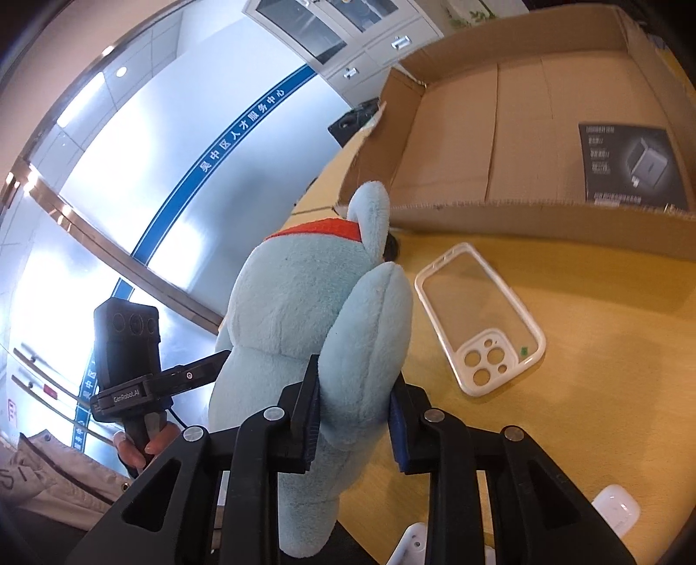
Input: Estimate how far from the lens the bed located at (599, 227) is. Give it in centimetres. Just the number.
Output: not in view
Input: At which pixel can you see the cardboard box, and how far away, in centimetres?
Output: (500, 131), 25 cm
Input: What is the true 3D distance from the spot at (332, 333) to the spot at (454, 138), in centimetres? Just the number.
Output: 34
